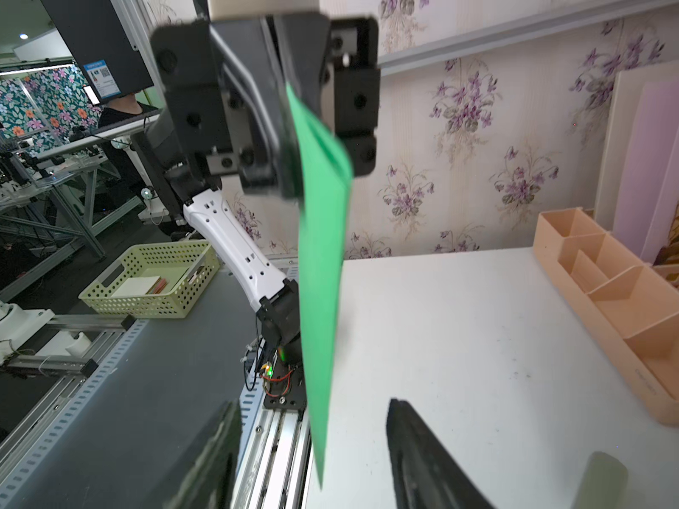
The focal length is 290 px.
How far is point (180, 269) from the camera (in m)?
0.848
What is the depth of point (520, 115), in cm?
53.9
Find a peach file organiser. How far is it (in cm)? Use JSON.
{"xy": [607, 301], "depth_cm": 44.5}
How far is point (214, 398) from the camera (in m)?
0.502
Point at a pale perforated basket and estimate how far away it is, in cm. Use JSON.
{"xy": [146, 257], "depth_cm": 87.4}
